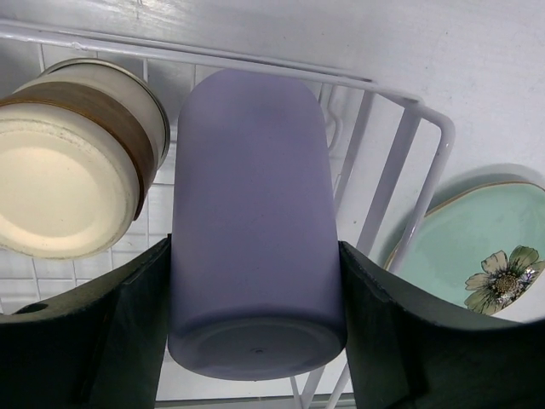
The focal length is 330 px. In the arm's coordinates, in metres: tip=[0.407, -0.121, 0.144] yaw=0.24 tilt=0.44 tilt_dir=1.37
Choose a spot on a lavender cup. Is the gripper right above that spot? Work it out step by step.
Lavender cup: at (255, 221)
Going straight down, the gripper lands at: (258, 246)
Gap right in the picture ~ -0.005 m
Gap up in the picture ~ 0.028 m
Picture right, in the arm's axes = (cos(yaw), sin(yaw)) = (cos(0.24), sin(0.24)) = (0.971, 0.238)
Picture up, in the arm's axes = (-sin(yaw), cos(yaw)) = (-0.238, 0.971)
Move = gap right * picture right + gap up * picture up = -0.005 * (0.971, 0.238) + 0.028 * (-0.238, 0.971) = (-0.012, 0.026) m
Goal = tip + move = (0.407, -0.121) + (-0.012, 0.026) = (0.395, -0.095) m
Length of the move = sqrt((-0.012)**2 + 0.026**2) = 0.029 m
Lined up (within 0.02 m)? 0.029 >= 0.02, so no
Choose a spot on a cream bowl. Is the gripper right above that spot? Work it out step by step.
Cream bowl: at (64, 183)
Going straight down, the gripper lands at: (258, 246)
Gap right in the picture ~ -0.071 m
Gap up in the picture ~ 0.036 m
Picture right, in the arm's axes = (cos(yaw), sin(yaw)) = (cos(0.24), sin(0.24)) = (0.971, 0.238)
Picture up, in the arm's axes = (-sin(yaw), cos(yaw)) = (-0.238, 0.971)
Move = gap right * picture right + gap up * picture up = -0.071 * (0.971, 0.238) + 0.036 * (-0.238, 0.971) = (-0.078, 0.018) m
Goal = tip + move = (0.407, -0.121) + (-0.078, 0.018) = (0.329, -0.103) m
Length of the move = sqrt((-0.078)**2 + 0.018**2) = 0.080 m
Lined up (within 0.02 m)? 0.080 >= 0.02, so no
